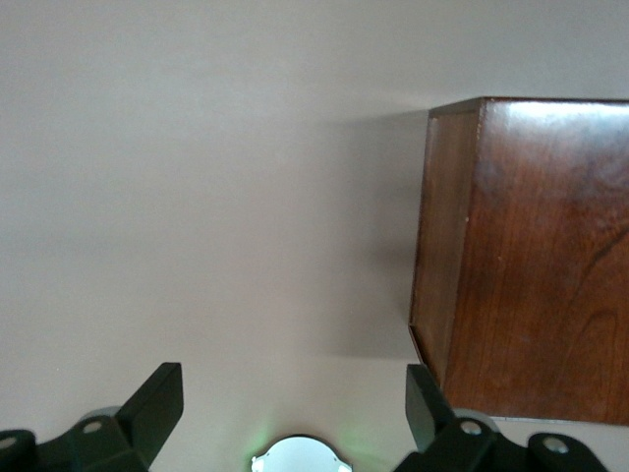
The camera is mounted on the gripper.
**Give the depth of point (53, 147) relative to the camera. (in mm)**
Roughly 584 millimetres.

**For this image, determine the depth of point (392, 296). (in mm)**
Estimated at 621 millimetres.

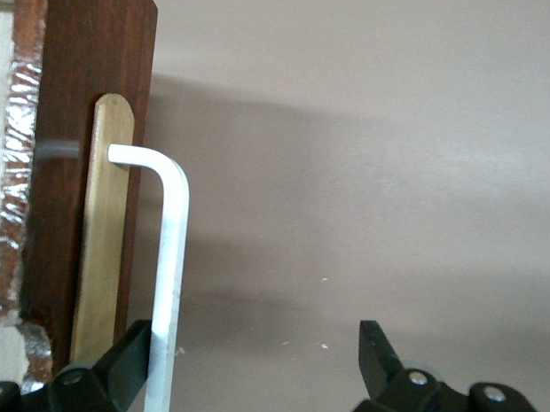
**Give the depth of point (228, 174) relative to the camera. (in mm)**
Roughly 287 millimetres.

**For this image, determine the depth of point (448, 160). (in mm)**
Estimated at 275 millimetres.

